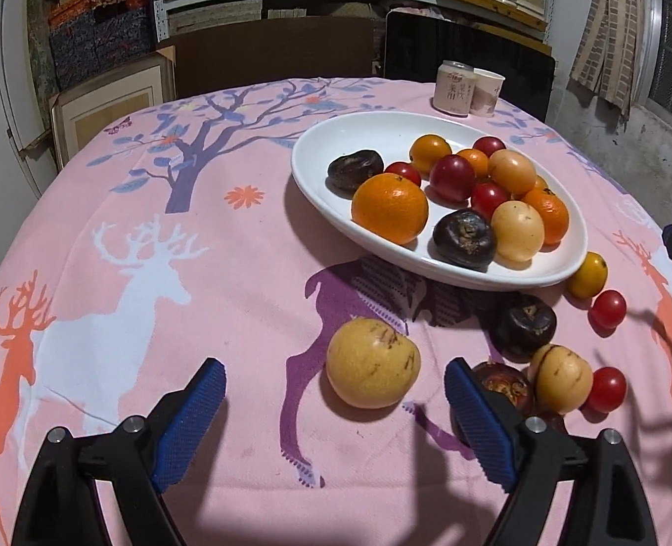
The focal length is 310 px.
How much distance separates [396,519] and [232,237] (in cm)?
19.9

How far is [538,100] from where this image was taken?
3.962ft

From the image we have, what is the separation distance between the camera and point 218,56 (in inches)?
36.57

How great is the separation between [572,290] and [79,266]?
1.228ft

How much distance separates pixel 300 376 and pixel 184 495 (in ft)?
0.276

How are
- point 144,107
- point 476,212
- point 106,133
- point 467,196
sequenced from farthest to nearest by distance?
point 144,107 → point 106,133 → point 467,196 → point 476,212

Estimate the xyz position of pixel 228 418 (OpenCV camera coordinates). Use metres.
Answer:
(-0.050, 0.068, 0.125)

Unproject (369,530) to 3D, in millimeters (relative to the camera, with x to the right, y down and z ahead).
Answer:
(14, 109, 94)

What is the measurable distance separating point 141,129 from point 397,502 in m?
0.541

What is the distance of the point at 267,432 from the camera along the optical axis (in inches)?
4.81

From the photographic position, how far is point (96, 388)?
12.0 cm

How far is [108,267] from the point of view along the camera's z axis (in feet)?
0.572

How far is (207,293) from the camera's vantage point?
0.569ft

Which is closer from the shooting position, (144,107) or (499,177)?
(499,177)

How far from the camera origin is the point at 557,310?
0.174 meters

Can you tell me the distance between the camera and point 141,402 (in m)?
0.121

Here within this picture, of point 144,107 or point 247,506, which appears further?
point 144,107

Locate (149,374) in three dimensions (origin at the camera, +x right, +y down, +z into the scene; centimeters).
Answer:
(-9.9, 5.3, 13.2)

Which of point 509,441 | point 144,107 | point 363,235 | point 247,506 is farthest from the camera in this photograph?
point 144,107

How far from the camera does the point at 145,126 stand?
378mm

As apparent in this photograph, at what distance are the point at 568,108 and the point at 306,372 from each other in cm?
189.7

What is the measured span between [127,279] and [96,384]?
7.5cm

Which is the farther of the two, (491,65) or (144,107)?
(491,65)
